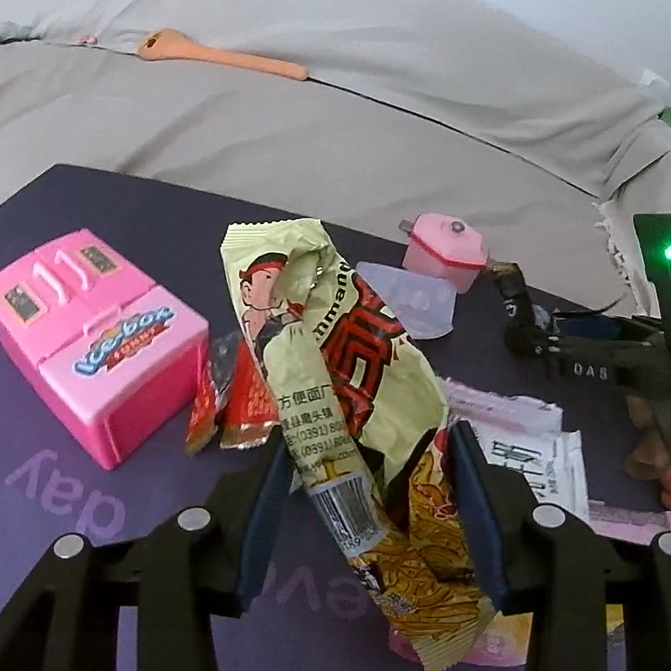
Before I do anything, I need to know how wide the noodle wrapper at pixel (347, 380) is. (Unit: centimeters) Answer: 4.3 cm
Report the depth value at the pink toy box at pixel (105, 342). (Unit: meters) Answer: 0.155 m
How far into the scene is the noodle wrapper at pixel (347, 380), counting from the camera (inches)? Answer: 4.8 in
